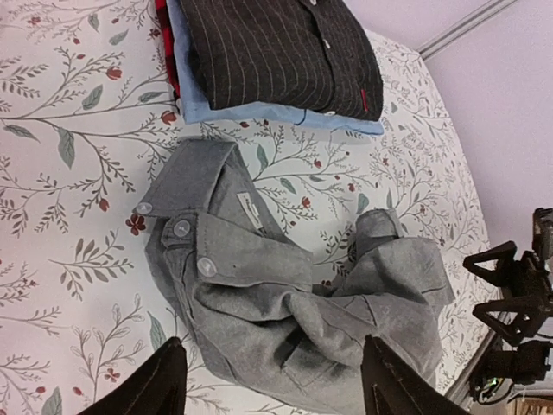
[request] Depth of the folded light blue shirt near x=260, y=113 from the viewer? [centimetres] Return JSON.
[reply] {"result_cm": 26.5}
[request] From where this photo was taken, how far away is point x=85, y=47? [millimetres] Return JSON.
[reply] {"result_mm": 226}
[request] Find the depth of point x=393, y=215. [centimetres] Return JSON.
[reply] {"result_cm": 30.5}
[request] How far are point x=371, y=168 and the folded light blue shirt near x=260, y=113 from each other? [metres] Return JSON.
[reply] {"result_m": 0.196}
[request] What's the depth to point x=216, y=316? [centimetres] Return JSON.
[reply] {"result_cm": 15.8}
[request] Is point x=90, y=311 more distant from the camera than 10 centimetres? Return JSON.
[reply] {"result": true}
